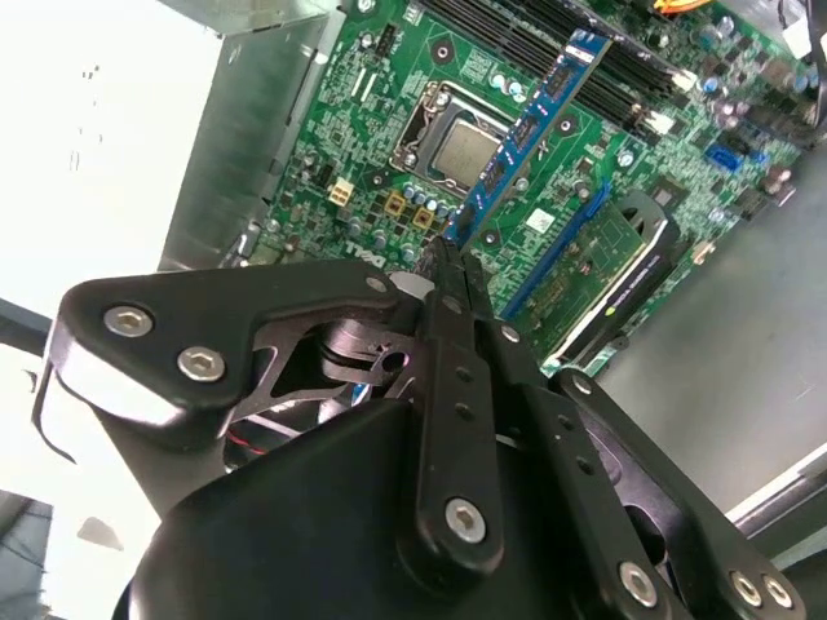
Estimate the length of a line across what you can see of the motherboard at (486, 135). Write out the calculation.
Physical span ≈ 24.5 cm
Endpoints: (324, 75), (733, 226)
Span in the image = √((733 - 324)² + (226 - 75)²) = 436 px
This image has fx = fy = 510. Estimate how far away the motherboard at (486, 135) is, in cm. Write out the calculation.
Distance = focal length · physical span / span in the image = 510 · 24.5 / 436 = 28.7 cm
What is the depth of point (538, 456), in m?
0.090
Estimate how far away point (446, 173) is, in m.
0.281
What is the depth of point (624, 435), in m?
0.111
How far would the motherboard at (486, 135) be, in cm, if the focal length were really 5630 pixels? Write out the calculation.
Distance = focal length · physical span / span in the image = 5630 · 24.5 / 436 = 316.4 cm
